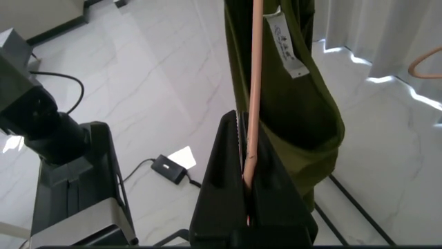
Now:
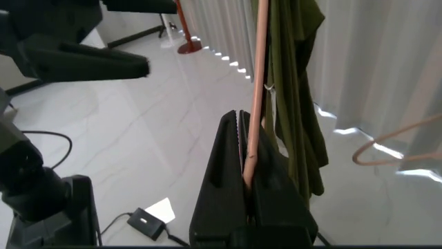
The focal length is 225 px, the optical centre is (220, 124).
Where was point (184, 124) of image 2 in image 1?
[203, 73]
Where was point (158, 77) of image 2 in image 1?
[174, 23]
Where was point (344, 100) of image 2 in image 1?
[384, 44]
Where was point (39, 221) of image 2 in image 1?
[63, 165]
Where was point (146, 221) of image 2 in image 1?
[168, 167]
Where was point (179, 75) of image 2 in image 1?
[197, 19]
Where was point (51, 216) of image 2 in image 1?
[73, 161]
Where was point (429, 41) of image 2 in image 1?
out of view
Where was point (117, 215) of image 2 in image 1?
[142, 160]
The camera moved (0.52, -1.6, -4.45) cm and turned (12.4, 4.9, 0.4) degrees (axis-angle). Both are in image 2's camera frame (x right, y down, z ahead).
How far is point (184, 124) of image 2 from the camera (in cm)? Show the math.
Same point in image 1: (203, 73)
Lens distortion: small
Corrected for the turn = (203, 73) rotated by (-12.4, -4.9, -0.4) degrees = (184, 122)
Shift in y = 122 - 124 = -2 px, too small to triangulate
Estimated depth ~ 186.1 cm
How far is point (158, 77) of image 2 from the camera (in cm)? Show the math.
Same point in image 1: (174, 23)
Lens distortion: small
Corrected for the turn = (174, 23) rotated by (-12.4, -4.9, -0.4) degrees = (157, 76)
Shift in x = 157 - 158 = -1 px, too small to triangulate
Estimated depth ~ 269.9 cm
